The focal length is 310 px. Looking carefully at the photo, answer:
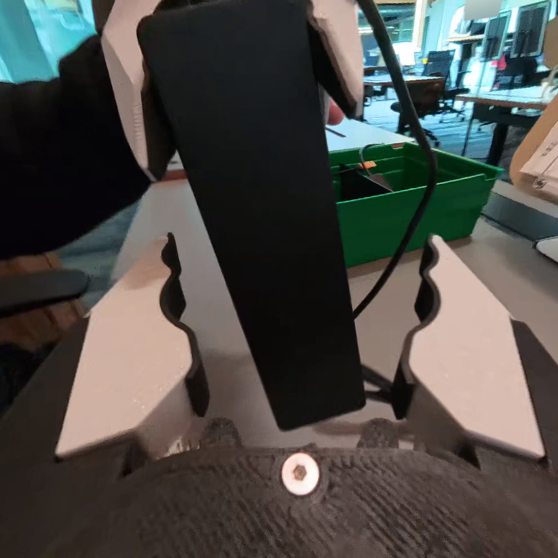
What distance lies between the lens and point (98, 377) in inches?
2.88

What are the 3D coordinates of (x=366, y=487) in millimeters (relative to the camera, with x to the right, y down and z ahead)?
(14, 32, 50)

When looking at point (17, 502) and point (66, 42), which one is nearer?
point (17, 502)

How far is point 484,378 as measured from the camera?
6.7 centimetres

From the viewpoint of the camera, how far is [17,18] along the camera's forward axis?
407.7 centimetres

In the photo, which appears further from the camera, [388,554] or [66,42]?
[66,42]

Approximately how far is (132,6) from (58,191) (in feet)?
0.55

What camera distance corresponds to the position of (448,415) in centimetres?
6.2

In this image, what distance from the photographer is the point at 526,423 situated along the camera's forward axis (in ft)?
0.20

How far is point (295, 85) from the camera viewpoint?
0.289ft

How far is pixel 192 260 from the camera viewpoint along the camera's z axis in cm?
46.6

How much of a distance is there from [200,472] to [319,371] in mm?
99

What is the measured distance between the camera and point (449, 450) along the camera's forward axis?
63 millimetres

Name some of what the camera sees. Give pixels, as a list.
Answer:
- green bin (411, 206)

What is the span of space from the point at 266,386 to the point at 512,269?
0.39m

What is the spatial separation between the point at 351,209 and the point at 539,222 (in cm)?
36.3

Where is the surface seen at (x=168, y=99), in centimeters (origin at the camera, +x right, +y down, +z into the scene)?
(-3.1, -5.2, 8.8)
